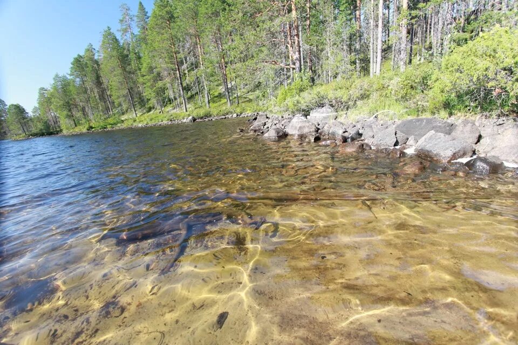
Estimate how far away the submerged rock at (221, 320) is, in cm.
196.9
